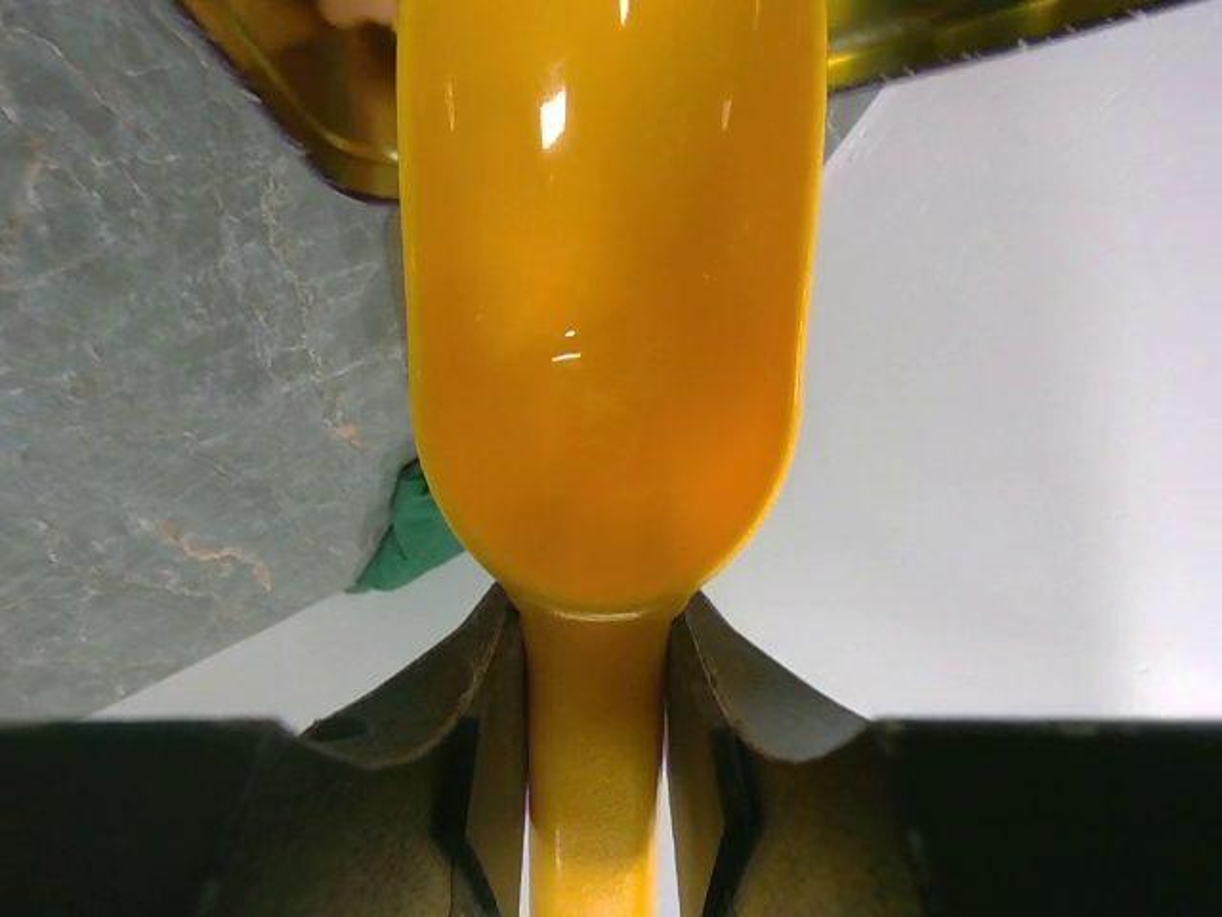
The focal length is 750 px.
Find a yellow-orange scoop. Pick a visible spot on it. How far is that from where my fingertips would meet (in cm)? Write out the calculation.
Where the fingertips would meet: pixel (598, 564), depth ≈ 14.9 cm
Yellow-orange scoop: pixel (602, 306), depth ≈ 9.0 cm
Ahead = object depth - fingertip depth = 9.0 - 14.9 = -5.9 cm
Right of the fingertips ≈ 0.1 cm
Down from the fingertips ≈ -3.9 cm
Distance = sqrt(ahead^2 + right^2 + down^2) = sqrt((-5.9)^2 + 0.1^2 + (-3.9)^2) = 7.1 cm
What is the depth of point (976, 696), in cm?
58.7
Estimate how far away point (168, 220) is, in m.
0.225
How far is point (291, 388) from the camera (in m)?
0.339
